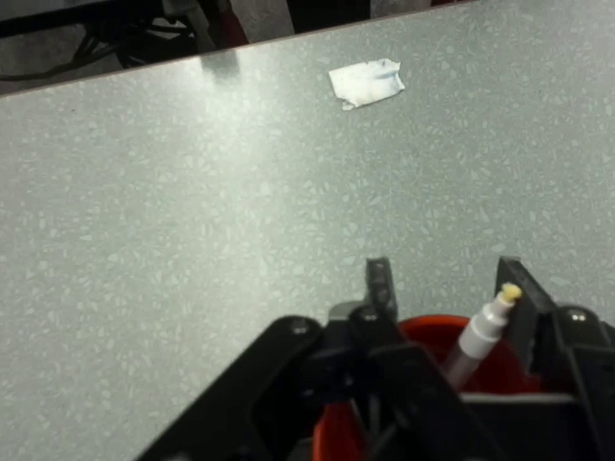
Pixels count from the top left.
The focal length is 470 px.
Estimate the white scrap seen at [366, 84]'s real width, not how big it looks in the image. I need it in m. 0.025
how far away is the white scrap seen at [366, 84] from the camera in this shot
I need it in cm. 27.0
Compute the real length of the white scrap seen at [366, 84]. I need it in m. 0.039
